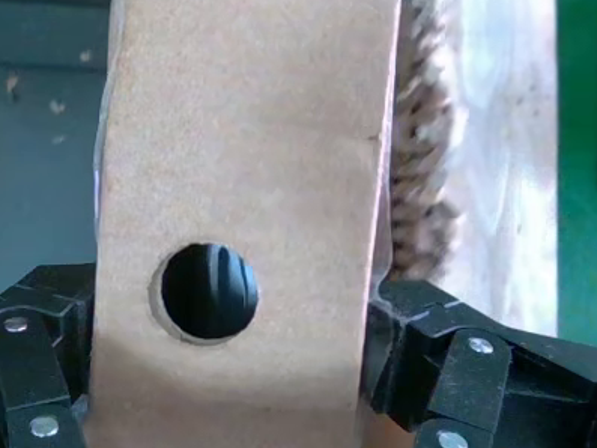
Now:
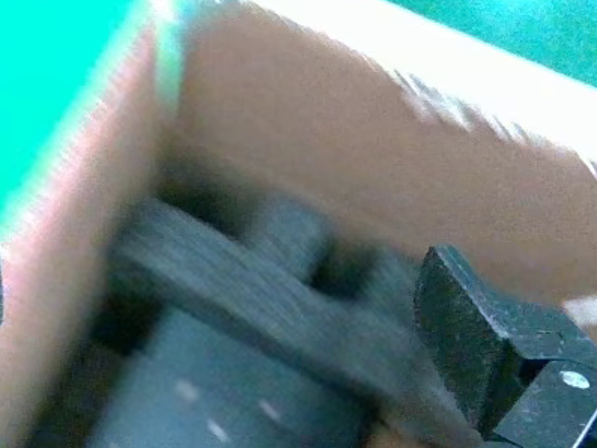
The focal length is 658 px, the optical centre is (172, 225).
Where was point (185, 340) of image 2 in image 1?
out of view
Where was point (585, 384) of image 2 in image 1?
on the gripper
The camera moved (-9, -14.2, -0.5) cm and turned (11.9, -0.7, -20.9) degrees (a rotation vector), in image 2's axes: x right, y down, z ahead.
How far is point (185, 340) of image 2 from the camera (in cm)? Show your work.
Same point in image 1: out of view, so can't triangulate
Estimated depth ≈ 43.7 cm
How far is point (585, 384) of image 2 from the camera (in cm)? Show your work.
Same point in image 1: it moves with the camera, so can't triangulate
Estimated depth ≈ 9.9 cm
